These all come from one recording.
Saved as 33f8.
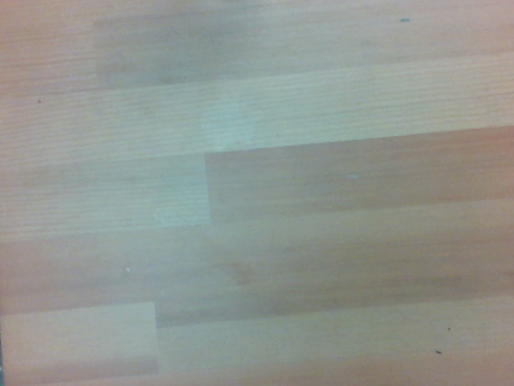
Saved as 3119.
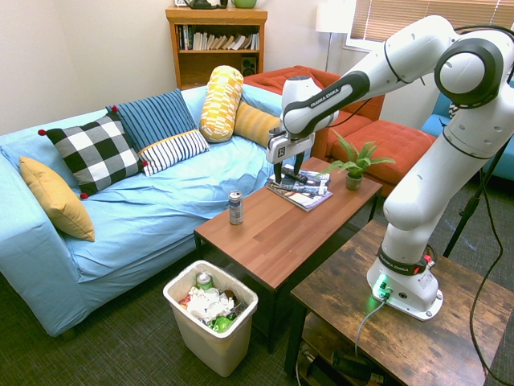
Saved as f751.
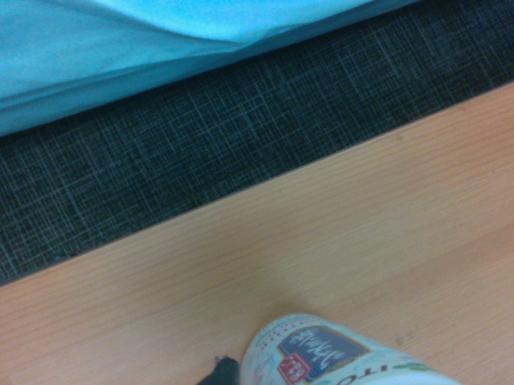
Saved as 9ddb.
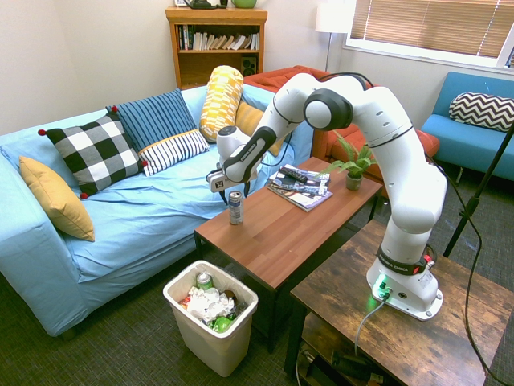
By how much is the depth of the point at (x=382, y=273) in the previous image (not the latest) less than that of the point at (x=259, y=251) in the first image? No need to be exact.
233 millimeters

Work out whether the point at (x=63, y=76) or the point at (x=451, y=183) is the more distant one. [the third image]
the point at (x=63, y=76)

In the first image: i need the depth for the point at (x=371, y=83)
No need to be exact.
499 millimeters

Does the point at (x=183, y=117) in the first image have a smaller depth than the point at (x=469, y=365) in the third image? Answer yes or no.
no

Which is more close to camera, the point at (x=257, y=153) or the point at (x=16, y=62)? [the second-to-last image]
the point at (x=16, y=62)

